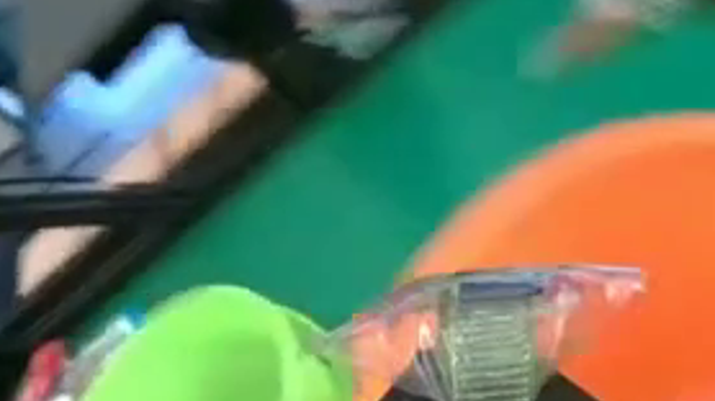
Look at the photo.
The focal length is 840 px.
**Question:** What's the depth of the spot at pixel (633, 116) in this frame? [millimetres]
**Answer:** About 441 mm from the camera.

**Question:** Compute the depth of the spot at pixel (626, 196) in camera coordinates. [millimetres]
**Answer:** Approximately 265 mm.

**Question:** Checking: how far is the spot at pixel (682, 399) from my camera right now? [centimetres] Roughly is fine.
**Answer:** Close to 28 cm.

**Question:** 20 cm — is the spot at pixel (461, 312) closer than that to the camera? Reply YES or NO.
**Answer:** YES

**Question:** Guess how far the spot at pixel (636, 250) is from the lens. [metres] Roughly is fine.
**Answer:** About 0.28 m from the camera.

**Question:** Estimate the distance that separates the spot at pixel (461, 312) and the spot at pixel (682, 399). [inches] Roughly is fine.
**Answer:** About 9 in.

